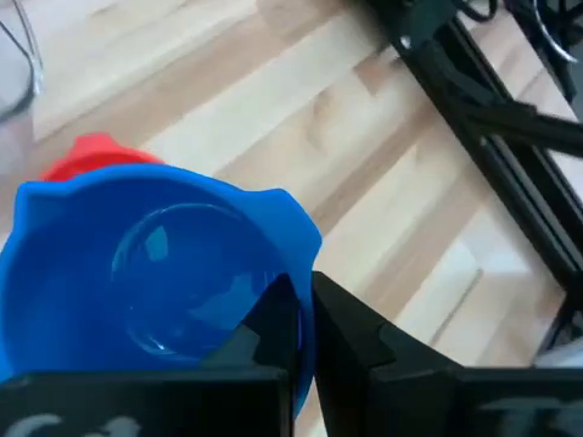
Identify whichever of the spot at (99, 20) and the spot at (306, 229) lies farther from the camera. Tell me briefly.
The spot at (99, 20) is the farther one.

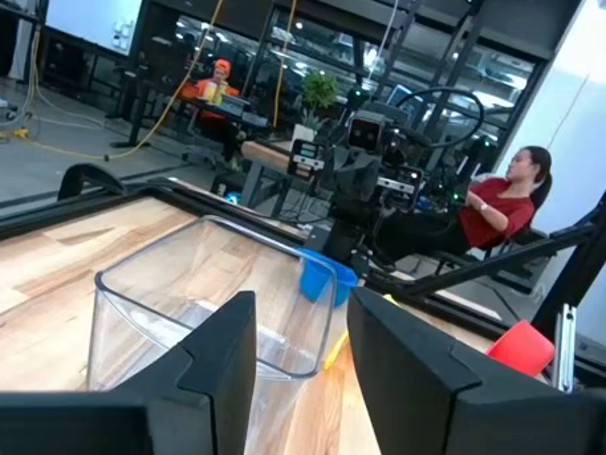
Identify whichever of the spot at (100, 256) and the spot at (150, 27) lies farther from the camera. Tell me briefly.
The spot at (150, 27) is the farther one.

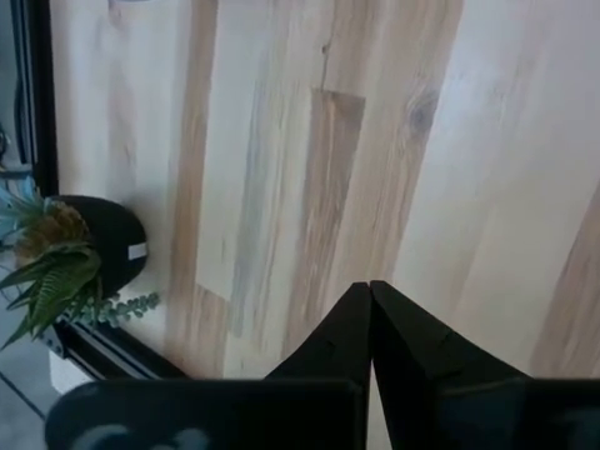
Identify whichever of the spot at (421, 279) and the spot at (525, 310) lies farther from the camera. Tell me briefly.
The spot at (421, 279) is the farther one.

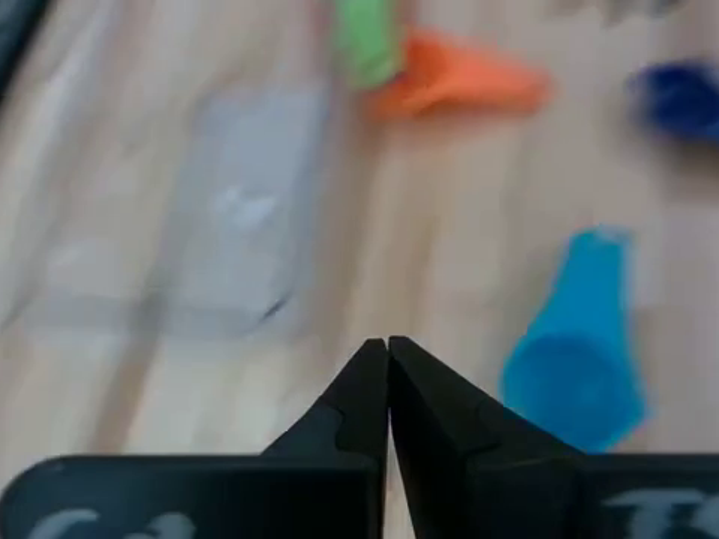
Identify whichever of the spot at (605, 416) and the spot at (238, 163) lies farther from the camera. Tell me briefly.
The spot at (238, 163) is the farther one.

